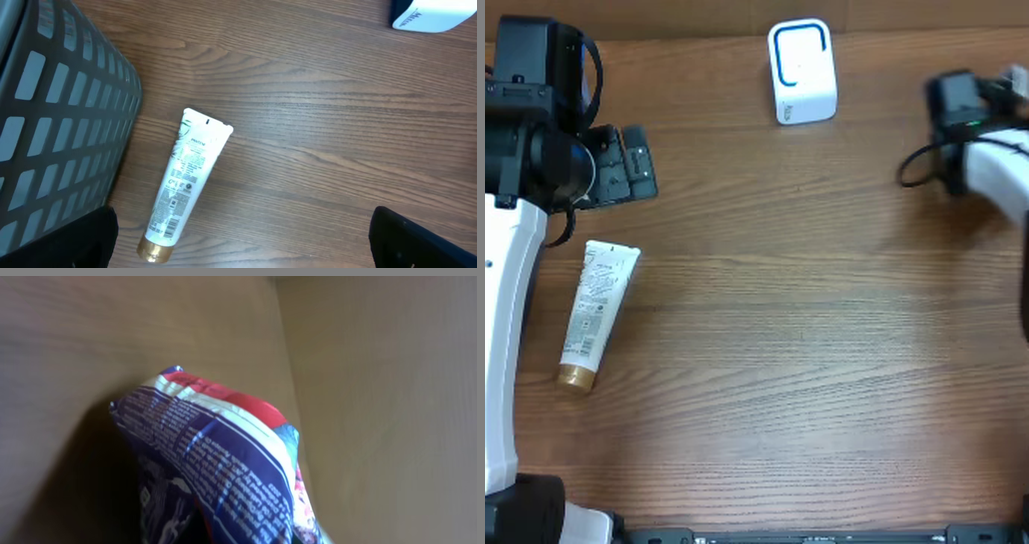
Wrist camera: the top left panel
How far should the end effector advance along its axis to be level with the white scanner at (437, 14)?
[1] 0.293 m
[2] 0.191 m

[1] 0.293 m

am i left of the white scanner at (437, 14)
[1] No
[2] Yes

[2] Yes

